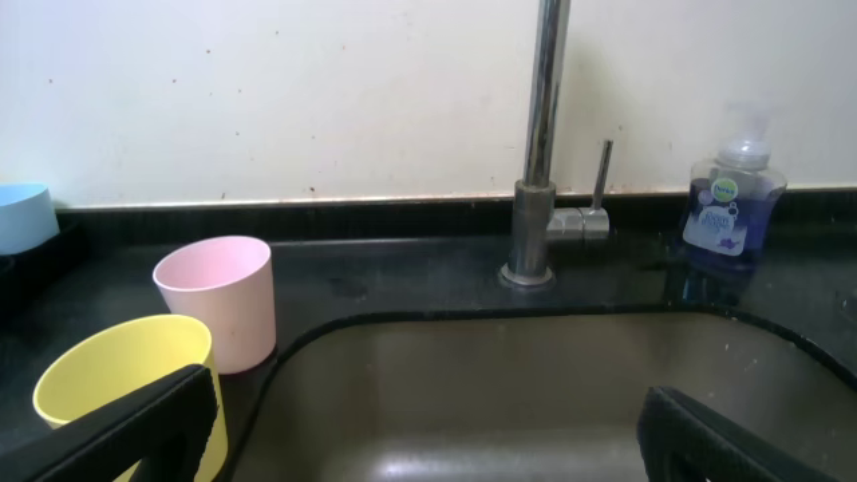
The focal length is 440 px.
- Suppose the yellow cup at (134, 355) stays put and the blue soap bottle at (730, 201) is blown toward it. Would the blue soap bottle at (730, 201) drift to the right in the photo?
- No.
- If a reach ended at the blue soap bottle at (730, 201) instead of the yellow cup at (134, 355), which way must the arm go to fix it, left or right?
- Left.
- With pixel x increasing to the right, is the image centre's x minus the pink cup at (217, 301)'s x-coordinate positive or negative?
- Positive.
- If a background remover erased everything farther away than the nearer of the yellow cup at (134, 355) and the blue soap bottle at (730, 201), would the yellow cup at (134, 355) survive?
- Yes.
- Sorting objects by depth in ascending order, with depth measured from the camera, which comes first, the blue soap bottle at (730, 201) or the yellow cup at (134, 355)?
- The yellow cup.
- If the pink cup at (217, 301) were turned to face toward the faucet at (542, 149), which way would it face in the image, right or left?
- Right.
